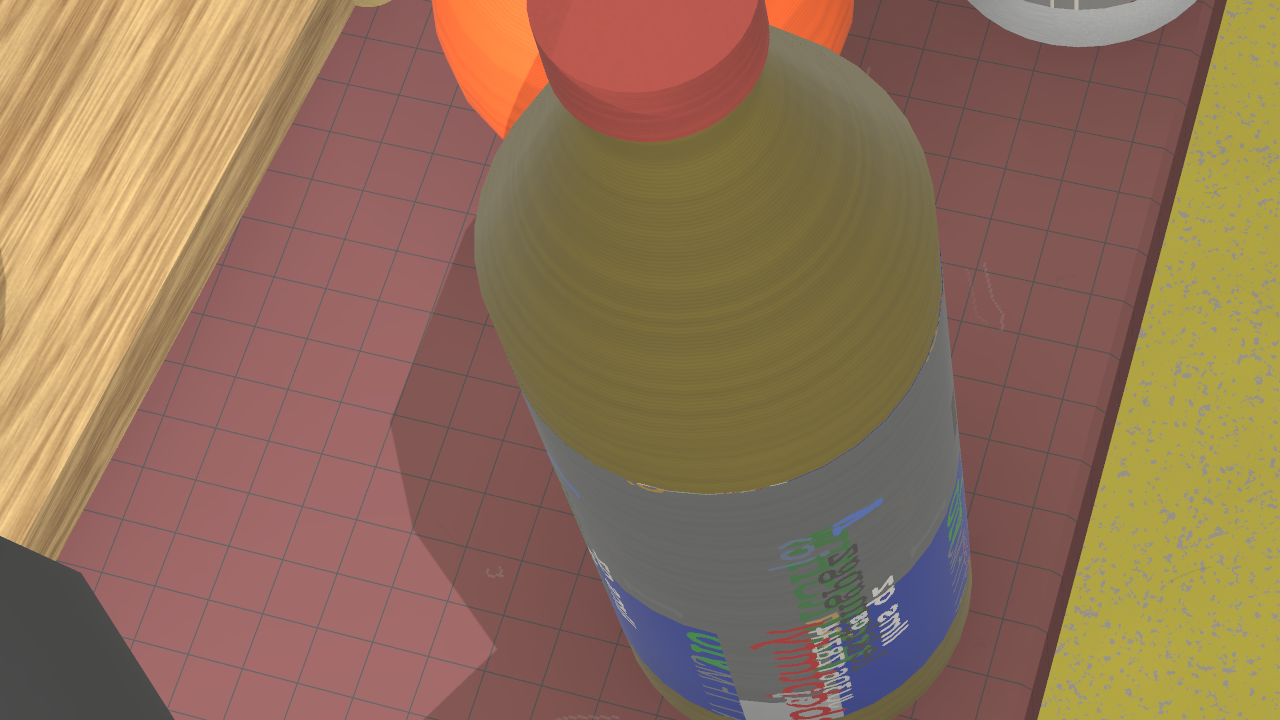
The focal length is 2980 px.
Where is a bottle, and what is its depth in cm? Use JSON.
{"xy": [736, 354], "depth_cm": 41.4}
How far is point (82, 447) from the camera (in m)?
0.59
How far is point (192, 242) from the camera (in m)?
0.61
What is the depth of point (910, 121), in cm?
61.1
